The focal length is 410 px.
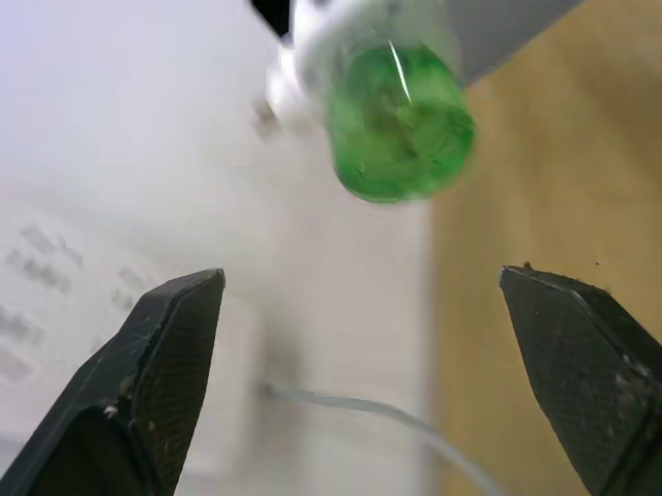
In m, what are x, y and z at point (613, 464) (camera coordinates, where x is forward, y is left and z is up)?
(0.063, -0.045, -0.034)

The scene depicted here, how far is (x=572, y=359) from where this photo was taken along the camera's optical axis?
0.07 meters

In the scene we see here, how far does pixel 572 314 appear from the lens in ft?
0.24

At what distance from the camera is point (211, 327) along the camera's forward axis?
3.57 inches

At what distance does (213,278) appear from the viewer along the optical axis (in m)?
0.09

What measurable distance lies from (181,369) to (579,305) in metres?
0.07

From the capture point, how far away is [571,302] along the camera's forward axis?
7.3cm

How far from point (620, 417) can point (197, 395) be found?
2.85 inches

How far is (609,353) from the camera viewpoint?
2.50 inches

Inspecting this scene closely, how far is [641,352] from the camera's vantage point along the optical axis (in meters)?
0.06

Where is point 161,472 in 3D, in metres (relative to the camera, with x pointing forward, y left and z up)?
(0.066, 0.027, -0.037)

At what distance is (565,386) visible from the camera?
75 millimetres

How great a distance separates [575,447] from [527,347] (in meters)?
0.02

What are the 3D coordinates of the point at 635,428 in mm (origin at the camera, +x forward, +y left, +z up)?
(59, -45, -27)

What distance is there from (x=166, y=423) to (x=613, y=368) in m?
0.07

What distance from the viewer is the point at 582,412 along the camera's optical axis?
0.229 feet

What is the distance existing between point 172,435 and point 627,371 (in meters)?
0.07
